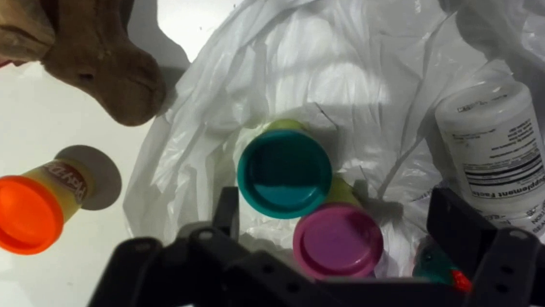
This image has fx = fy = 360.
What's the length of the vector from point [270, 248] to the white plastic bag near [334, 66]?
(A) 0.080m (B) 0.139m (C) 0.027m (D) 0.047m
B

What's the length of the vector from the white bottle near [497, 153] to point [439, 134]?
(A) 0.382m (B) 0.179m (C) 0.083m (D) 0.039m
D

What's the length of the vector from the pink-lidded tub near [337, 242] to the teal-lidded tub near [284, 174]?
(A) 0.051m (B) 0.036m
A

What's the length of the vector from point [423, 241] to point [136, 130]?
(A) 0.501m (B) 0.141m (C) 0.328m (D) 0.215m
D

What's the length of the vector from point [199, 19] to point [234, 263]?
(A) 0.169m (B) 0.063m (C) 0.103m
A

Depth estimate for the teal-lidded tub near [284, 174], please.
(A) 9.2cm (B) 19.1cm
B

